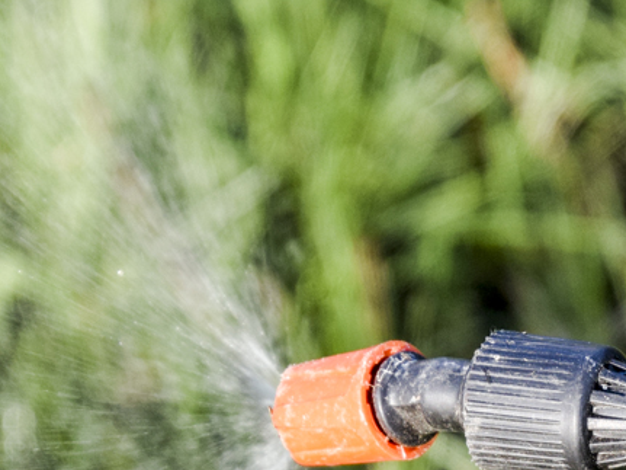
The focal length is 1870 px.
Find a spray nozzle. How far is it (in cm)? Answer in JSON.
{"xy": [340, 409], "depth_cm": 27.7}
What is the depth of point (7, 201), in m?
0.401
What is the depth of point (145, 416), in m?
0.388
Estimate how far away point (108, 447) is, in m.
0.383
